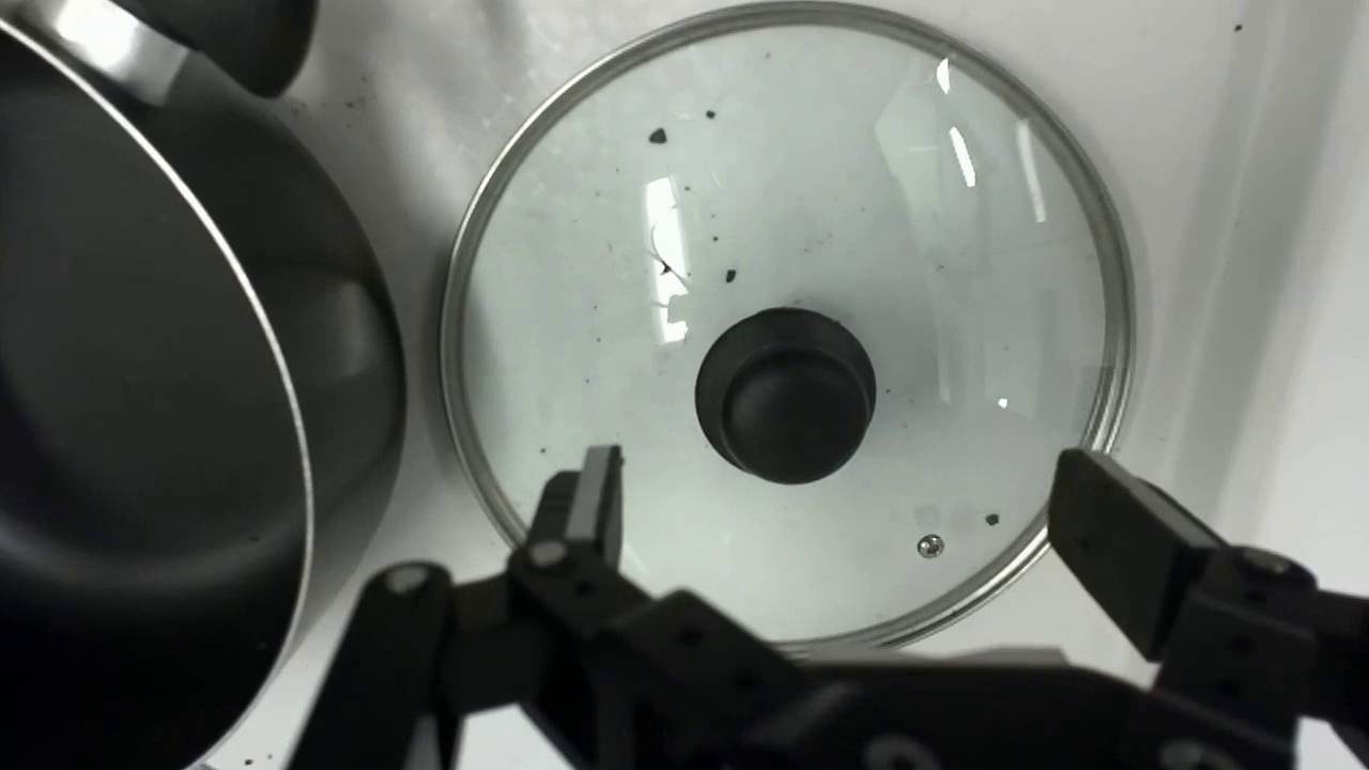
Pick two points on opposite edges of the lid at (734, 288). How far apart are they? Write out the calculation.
Real size ≈ 24.8 cm
Endpoints: (481, 191), (1112, 435)
Apparent size = √((1112 − 481)² + (435 − 191)²) = 677 px
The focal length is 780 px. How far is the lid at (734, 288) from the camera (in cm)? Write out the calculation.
Depth = focal length × real size ÷ apparent size = 780 × 24.8 ÷ 677 = 28.6 cm
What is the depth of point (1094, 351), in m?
0.288
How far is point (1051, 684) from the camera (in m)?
0.093
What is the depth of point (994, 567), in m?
0.312
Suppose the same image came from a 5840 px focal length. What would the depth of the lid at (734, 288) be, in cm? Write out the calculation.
Depth = focal length × real size ÷ apparent size = 5840 × 24.8 ÷ 677 = 213.9 cm
